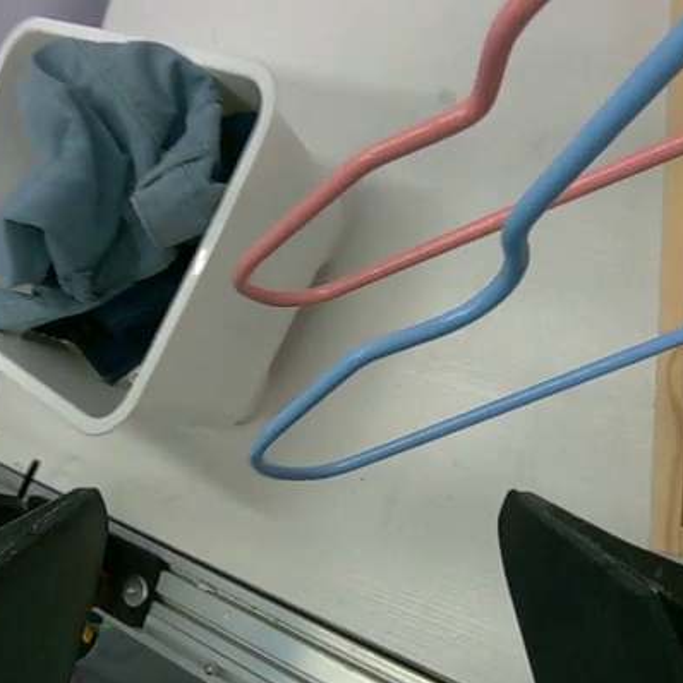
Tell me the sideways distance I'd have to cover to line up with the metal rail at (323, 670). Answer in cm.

2.0 cm to the right

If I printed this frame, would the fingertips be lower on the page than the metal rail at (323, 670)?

no

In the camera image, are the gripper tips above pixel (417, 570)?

yes

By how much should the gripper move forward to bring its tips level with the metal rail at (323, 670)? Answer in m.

0.104 m

